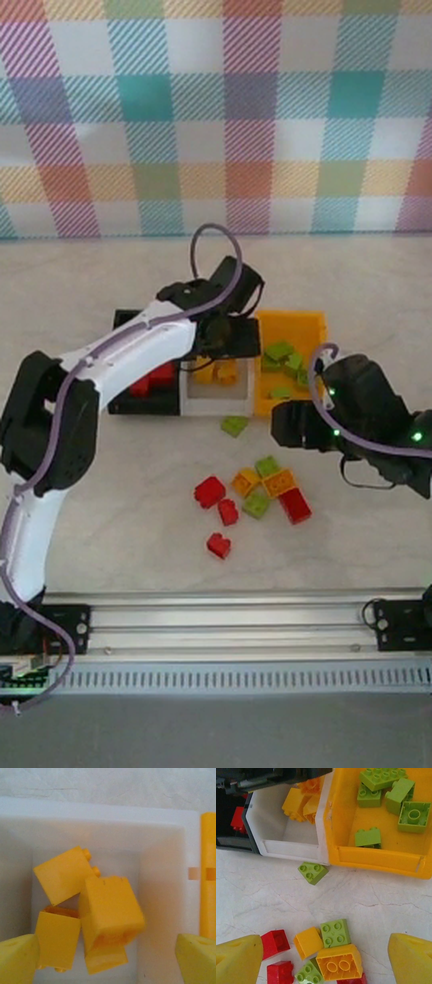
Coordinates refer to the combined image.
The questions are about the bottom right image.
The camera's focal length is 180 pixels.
- side shift to align with the lone green brick at pixel (313, 872): 0.6 inches left
- TCP lateral offset to the orange-yellow bin at pixel (378, 858): 2.5 inches right
- end effector to the orange-yellow bin at pixel (378, 858) axial: 4.9 inches
- the lone green brick at pixel (313, 872) approach depth from the jaw tips: 6.5 inches
